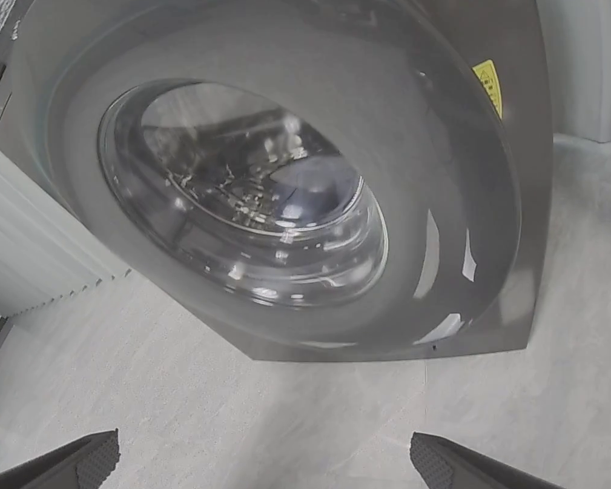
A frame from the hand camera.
Taking depth into account, pixel 55,347 and the machine near 474,18 are 217.0 cm apart.
Looking at the machine near 474,18 and pixel 39,237, the one further back is pixel 39,237.
The distance of pixel 39,237 from pixel 59,306 is about 79.1 cm.
